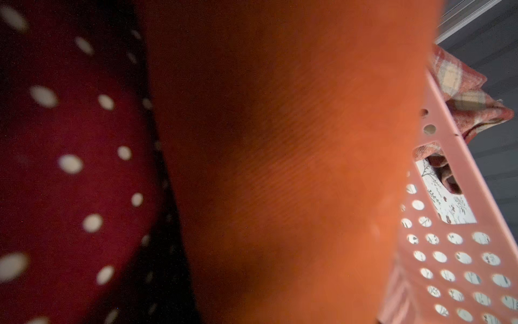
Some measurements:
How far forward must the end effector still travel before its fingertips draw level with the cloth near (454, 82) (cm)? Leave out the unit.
24.1
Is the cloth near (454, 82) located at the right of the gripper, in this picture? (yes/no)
Yes.
